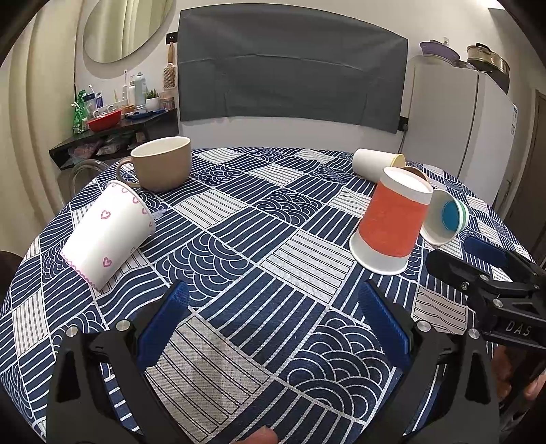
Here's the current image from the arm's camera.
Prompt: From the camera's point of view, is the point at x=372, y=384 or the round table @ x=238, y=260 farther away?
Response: The round table @ x=238, y=260

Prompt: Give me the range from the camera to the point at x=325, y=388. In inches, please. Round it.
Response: 4 in

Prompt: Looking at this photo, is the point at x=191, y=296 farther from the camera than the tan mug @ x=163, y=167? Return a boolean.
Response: False

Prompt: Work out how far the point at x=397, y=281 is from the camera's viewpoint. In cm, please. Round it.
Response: 18 cm

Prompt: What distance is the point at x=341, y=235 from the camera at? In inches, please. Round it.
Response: 9 in

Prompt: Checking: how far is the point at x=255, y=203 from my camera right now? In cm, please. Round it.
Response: 28 cm

